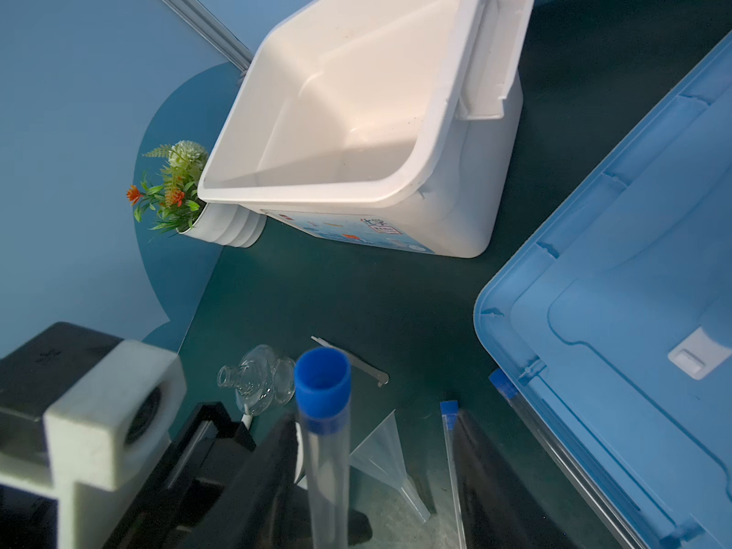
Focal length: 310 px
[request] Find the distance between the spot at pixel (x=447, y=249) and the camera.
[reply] Approx. 288mm.
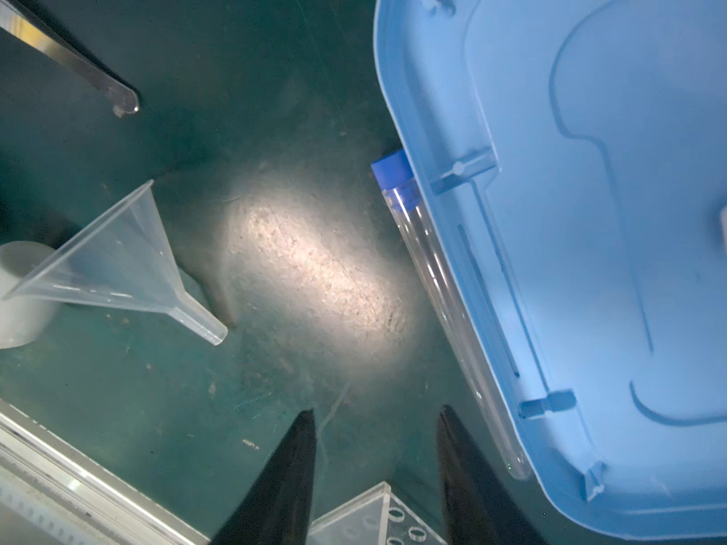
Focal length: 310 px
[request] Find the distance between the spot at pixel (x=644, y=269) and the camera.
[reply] Approx. 109mm.
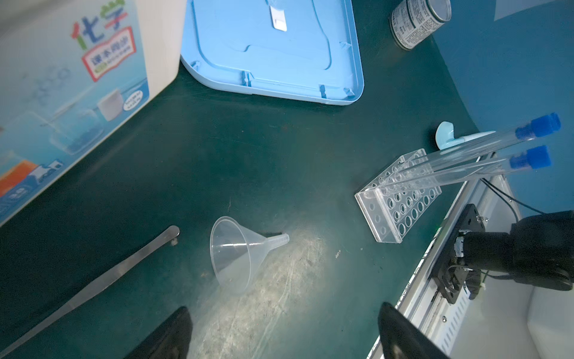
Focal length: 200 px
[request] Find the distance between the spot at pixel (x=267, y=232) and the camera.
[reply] Approx. 217mm.
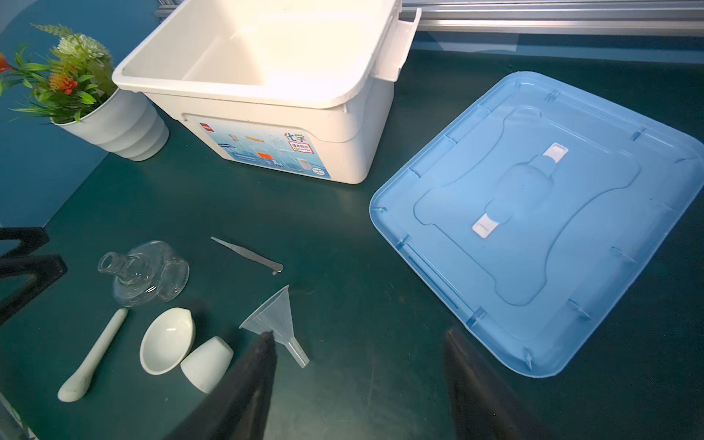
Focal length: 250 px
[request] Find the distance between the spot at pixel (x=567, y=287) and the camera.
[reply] Approx. 252mm.
